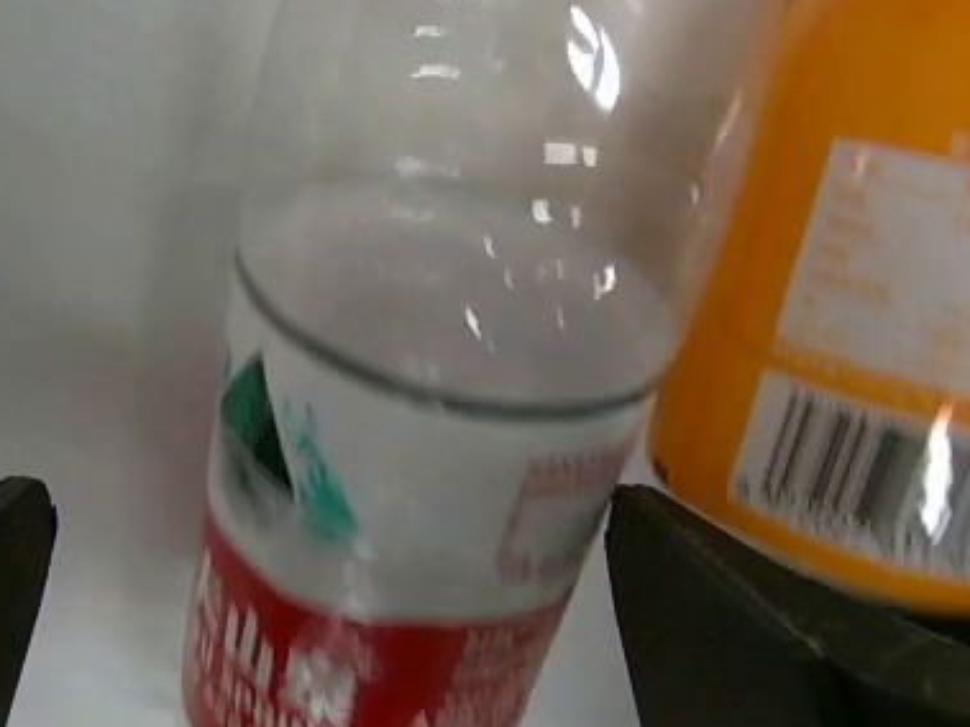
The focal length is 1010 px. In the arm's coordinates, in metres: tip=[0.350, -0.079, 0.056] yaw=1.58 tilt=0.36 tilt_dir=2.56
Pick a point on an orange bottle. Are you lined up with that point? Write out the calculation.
Orange bottle: at (945, 305)
Where the gripper would land: (323, 504)
Offset right in the picture ≈ 0.073 m
Offset up in the picture ≈ 0.038 m
Picture right, in the arm's axes = (cos(yaw), sin(yaw)) = (cos(1.58), sin(1.58)) = (-0.009, 1.000)
Picture up, in the arm's axes = (-sin(yaw), cos(yaw)) = (-1.000, -0.009)
Move = offset right * picture right + offset up * picture up = 0.073 * (-0.009, 1.000) + 0.038 * (-1.000, -0.009) = (-0.039, 0.073) m
New position = tip + move = (0.350, -0.079) + (-0.039, 0.073) = (0.311, -0.006) m
Length of the move = sqrt((-0.039)^2 + 0.073^2) = 0.083 m
Lined up (within 0.02 m)? 0.083 >= 0.02, so no
